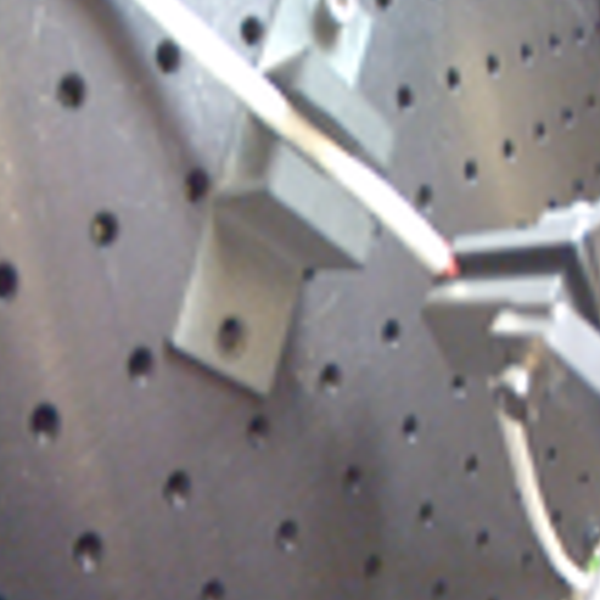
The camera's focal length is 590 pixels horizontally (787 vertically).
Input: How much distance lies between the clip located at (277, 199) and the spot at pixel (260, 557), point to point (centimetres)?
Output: 7.4 cm.
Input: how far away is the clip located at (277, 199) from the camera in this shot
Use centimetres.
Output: 11.9 cm.
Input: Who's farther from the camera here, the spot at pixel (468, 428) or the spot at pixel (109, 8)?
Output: The spot at pixel (468, 428).
